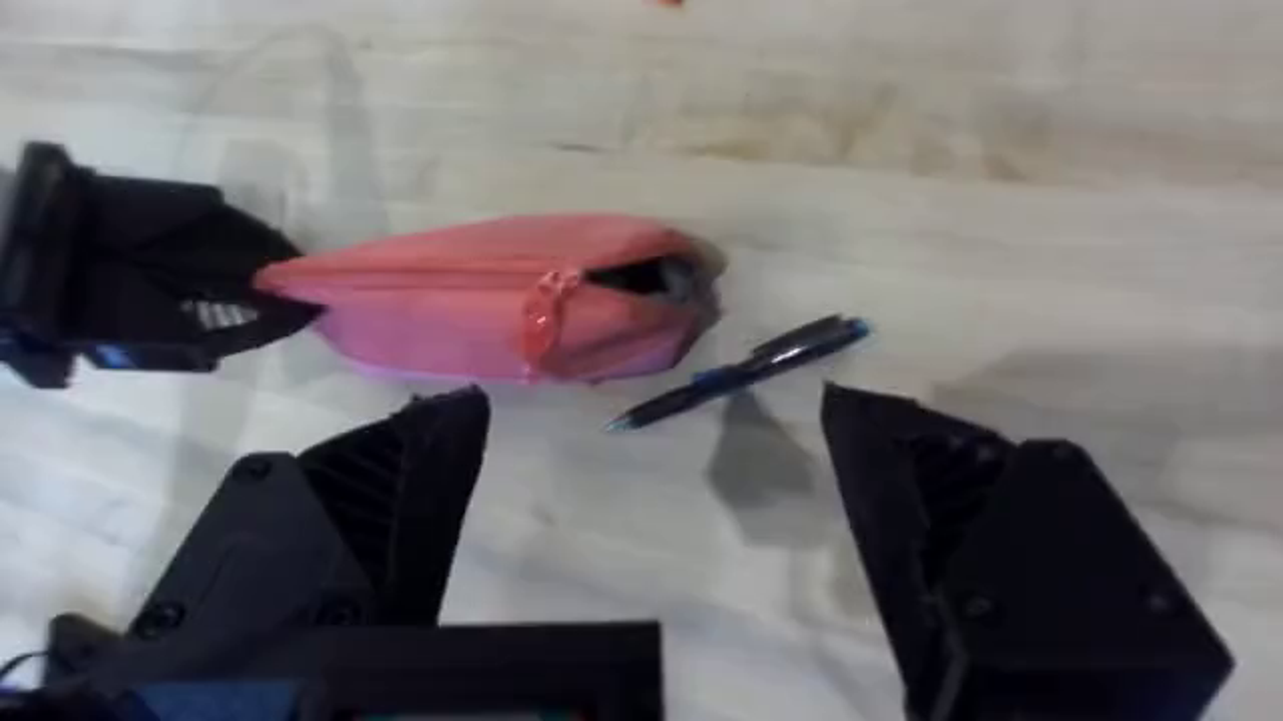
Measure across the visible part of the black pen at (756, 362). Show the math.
Real size ≈ 13.5 cm
Edges: (618, 417), (863, 321)
Apparent size = √((863 − 618)² + (417 − 321)²) = 263 px
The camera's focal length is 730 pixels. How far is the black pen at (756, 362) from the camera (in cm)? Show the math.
Depth = focal length × real size / apparent size = 730 × 13.5 / 263 = 37.5 cm
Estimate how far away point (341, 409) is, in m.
0.464
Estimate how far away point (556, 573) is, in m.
0.404
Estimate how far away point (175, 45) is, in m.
0.541
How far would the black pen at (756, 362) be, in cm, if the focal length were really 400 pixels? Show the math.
Depth = focal length × real size / apparent size = 400 × 13.5 / 263 = 20.5 cm
